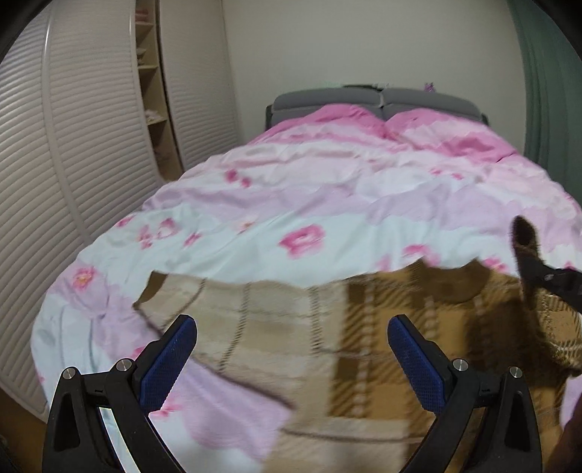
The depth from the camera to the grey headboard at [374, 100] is 59.1 inches.
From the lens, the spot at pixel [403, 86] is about 60.0 inches away.
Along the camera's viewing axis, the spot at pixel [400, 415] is 6.1 inches out.
